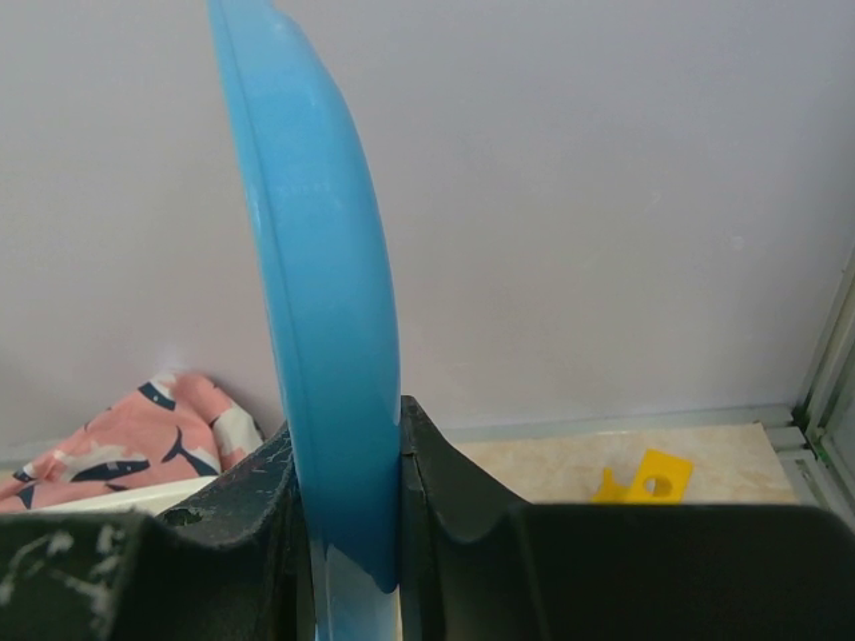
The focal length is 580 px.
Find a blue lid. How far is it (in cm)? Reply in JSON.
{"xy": [310, 196], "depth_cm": 8.8}
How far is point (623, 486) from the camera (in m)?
0.585
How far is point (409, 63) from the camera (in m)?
0.434
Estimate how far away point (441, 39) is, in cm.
42.1
